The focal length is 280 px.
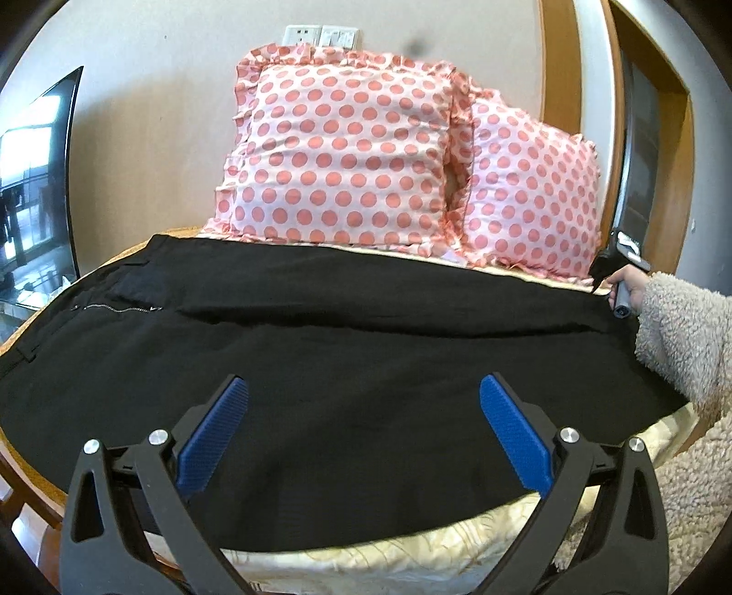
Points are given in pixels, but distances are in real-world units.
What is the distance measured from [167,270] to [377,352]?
279 millimetres

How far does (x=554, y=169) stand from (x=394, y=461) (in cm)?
64.0

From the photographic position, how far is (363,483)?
0.122 meters

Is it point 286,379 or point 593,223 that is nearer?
point 286,379

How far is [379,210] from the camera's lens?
1.577 feet

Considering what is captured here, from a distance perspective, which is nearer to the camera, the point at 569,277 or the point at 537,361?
the point at 537,361

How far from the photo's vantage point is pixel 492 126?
1.556 feet

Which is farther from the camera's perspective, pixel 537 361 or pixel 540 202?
pixel 540 202

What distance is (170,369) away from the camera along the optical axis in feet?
0.540

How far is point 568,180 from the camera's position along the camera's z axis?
0.470m

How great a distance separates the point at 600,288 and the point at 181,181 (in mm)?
1054

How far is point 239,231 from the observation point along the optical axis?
19.19 inches

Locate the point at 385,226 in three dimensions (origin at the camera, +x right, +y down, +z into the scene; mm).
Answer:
(38, -132, 489)

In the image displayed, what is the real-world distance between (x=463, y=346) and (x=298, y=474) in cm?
18.4

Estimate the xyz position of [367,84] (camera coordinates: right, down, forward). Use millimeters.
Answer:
(5, -425, 435)

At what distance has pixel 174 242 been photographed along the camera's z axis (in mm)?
394

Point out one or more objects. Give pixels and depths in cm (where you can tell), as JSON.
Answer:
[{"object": "flat black TV", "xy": [36, 183]}, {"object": "pants", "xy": [347, 365], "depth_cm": 20.7}, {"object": "bedspread", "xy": [411, 554]}]

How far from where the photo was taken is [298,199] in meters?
0.460
